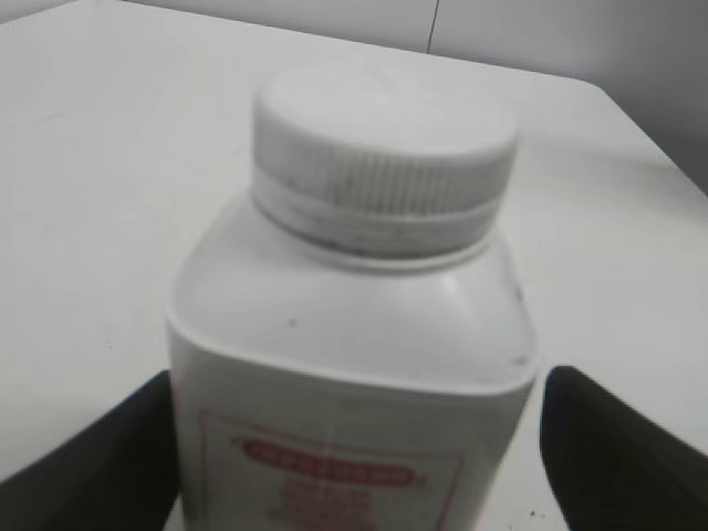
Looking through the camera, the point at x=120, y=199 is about 26.5 cm away.
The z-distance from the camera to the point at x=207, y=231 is 25.0 cm.
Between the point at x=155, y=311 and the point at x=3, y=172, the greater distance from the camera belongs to the point at x=3, y=172.
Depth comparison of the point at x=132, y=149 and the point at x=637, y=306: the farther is the point at x=132, y=149.
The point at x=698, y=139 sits 57.9 cm from the camera.
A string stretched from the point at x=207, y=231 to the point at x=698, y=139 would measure 55.2 cm.
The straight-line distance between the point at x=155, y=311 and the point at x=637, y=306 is 21.1 cm.
